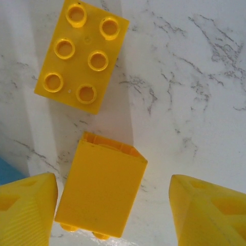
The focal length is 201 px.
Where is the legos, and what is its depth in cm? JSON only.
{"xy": [82, 56], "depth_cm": 9.1}
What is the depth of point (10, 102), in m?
0.112
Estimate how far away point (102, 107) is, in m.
0.116
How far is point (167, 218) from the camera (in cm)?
12.6
